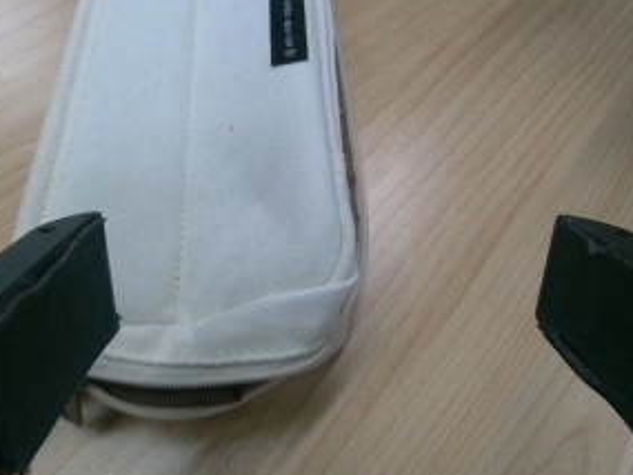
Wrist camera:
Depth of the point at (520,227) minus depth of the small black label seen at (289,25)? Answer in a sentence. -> It's 1.2 inches farther away.
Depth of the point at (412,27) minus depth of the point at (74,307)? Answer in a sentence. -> It's 6.9 inches farther away.
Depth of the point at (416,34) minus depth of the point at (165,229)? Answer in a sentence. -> It's 4.3 inches farther away.
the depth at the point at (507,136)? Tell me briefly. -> Around 8.7 inches.
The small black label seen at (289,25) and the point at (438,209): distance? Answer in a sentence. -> They're about 3.6 inches apart.
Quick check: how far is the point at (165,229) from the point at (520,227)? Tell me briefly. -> Just about 5.4 inches.
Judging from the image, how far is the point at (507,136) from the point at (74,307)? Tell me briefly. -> approx 7.8 inches
